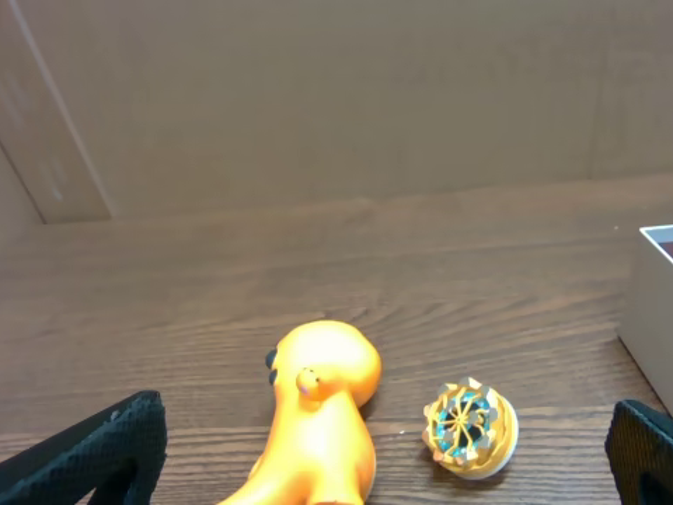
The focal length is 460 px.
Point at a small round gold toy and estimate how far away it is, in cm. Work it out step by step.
Location: (470, 434)
Edge pixels: (432, 404), (510, 456)
Size in the image = √((510 − 432)² + (456 − 404)²) = 94 px
Real size ≈ 5.1 cm
Distance from the camera = focal length × real size ÷ size in the image = 460 × 5.1 ÷ 94 = 25.0 cm
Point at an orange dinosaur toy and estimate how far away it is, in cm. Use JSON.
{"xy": [314, 467], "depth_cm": 20.3}
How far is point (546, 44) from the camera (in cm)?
51.4
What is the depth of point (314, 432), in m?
0.216
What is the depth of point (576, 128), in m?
0.563
